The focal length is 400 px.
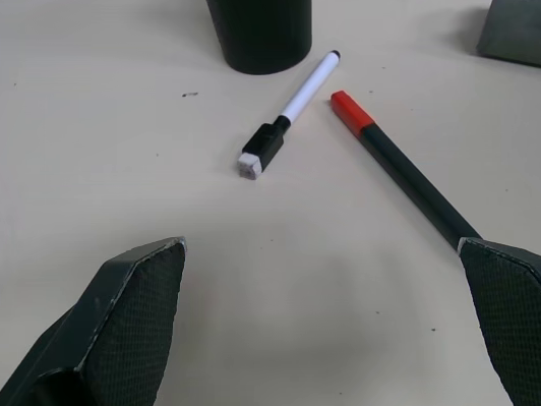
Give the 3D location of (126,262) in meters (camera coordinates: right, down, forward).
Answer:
(-0.027, 0.011, 0.077)

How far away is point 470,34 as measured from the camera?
25.4 centimetres

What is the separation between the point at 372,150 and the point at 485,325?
0.407ft

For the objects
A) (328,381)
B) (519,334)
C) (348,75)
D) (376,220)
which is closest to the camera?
(519,334)

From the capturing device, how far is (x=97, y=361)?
0.060m

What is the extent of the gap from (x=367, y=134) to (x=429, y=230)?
2.36 inches

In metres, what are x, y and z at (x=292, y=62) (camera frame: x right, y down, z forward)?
(0.014, -0.089, 0.254)

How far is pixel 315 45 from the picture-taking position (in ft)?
0.884

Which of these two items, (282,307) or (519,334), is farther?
(282,307)

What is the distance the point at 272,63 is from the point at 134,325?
21.1cm

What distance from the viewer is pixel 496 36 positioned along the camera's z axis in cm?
22.9

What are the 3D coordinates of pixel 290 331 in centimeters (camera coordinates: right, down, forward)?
(0.7, 4.7, 14.5)

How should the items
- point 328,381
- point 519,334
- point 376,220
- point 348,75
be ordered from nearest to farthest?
point 519,334
point 328,381
point 376,220
point 348,75

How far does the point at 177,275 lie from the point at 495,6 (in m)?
0.231

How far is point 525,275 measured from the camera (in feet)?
0.236

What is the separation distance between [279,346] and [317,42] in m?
0.208

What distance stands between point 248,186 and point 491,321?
0.133m

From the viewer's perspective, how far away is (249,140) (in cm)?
20.6

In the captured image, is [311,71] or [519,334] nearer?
[519,334]

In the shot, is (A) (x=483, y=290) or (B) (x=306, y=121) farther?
(B) (x=306, y=121)

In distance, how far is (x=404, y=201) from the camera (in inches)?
7.15

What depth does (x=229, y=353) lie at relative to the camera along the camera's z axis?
136mm

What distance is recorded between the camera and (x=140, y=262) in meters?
0.077
